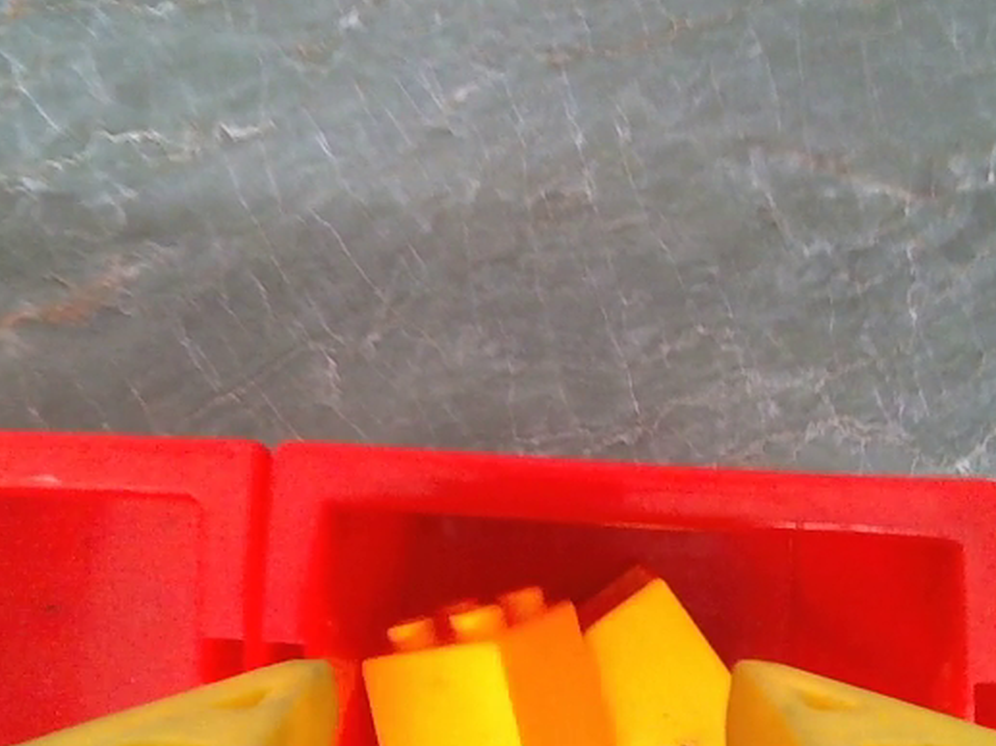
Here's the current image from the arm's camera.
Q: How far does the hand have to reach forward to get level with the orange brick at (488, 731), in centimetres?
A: Around 2.3 cm
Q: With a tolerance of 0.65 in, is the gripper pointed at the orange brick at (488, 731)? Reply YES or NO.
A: NO
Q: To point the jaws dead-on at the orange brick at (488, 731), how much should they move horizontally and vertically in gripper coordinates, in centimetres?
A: 0.8 cm left and 3.3 cm down
